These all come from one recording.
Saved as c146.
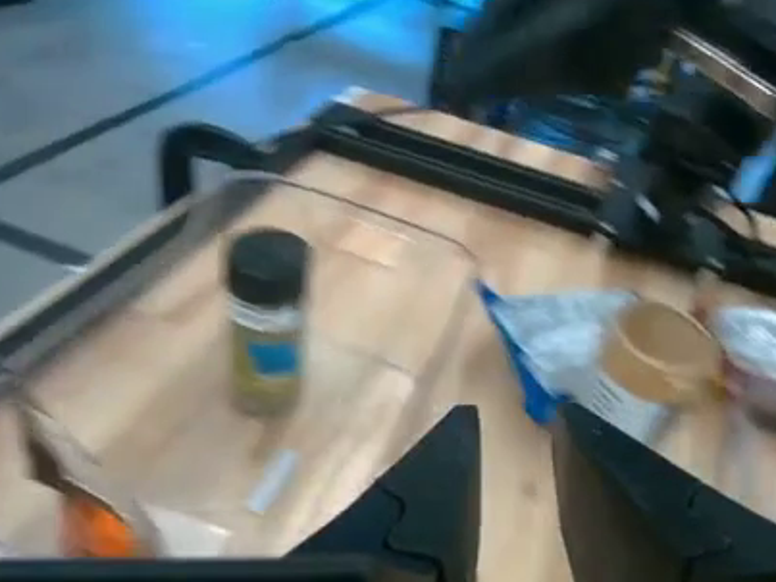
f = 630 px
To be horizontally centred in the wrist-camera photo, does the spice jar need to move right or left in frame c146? right
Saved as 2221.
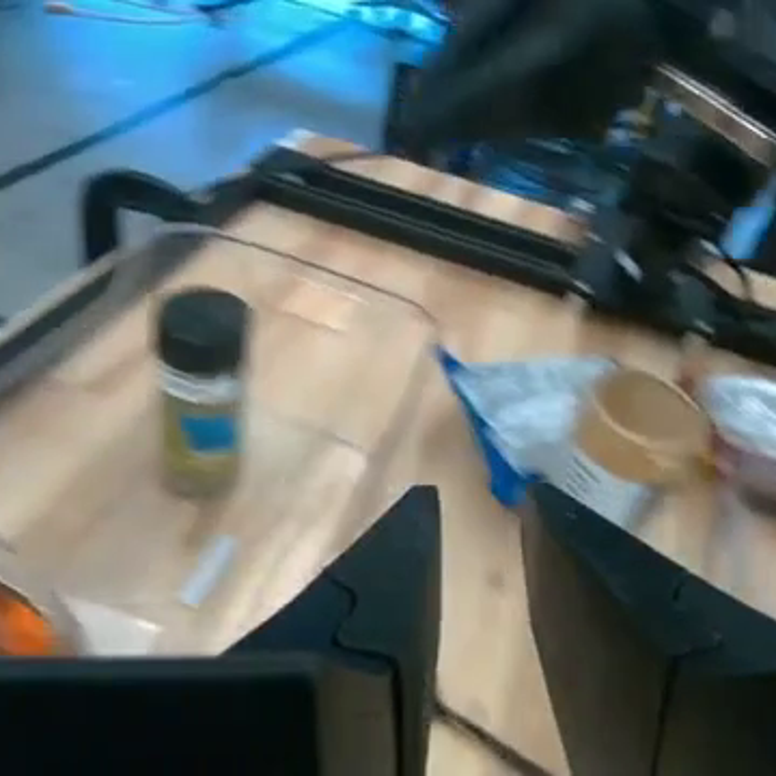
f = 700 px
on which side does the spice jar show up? left
